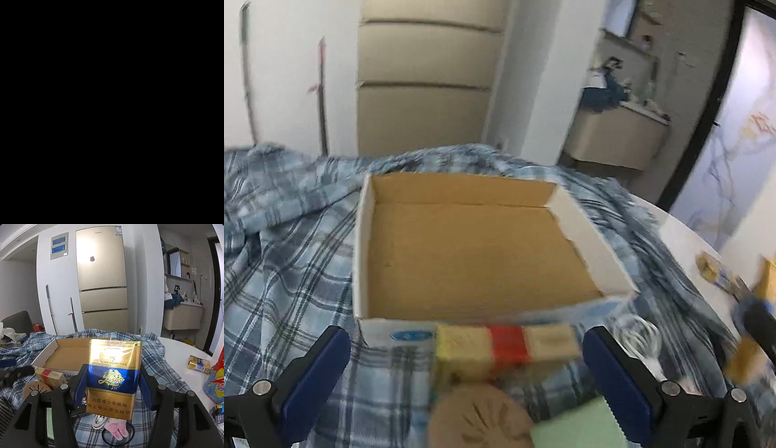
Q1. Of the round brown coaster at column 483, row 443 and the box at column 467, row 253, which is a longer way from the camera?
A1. The box

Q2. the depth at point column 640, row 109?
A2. 139.1 cm

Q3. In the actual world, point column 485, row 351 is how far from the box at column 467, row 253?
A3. 14.0 cm

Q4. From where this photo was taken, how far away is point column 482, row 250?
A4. 28.5 cm

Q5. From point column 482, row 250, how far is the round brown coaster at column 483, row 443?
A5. 19.1 cm

